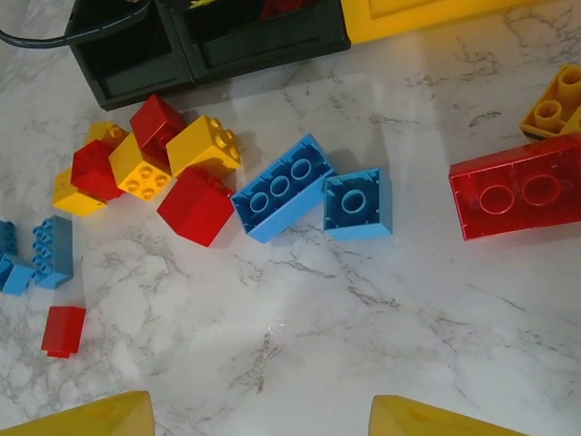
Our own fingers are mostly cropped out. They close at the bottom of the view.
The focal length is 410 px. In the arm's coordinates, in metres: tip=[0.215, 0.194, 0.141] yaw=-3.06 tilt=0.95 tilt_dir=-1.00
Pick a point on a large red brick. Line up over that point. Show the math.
Large red brick: pixel (521, 188)
Where the gripper would land: (415, 415)
Gap right in the picture ≈ 0.062 m
Gap up in the picture ≈ 0.087 m
Picture right, in the arm's axes = (cos(yaw), sin(yaw)) = (cos(-3.06), sin(-3.06)) = (-0.997, -0.082)
Picture up, in the arm's axes = (-sin(yaw), cos(yaw)) = (0.082, -0.997)
Move = gap right × picture right + gap up × picture up = 0.062 × (-0.997, -0.082) + 0.087 × (0.082, -0.997) = (-0.055, -0.092) m
Target = tip + move = (0.215, 0.194) + (-0.055, -0.092) = (0.160, 0.102) m
Length of the move = √((-0.055)² + (-0.092)²) = 0.107 m
Already lined up (within 0.02 m)? 0.107 ≥ 0.02, so no
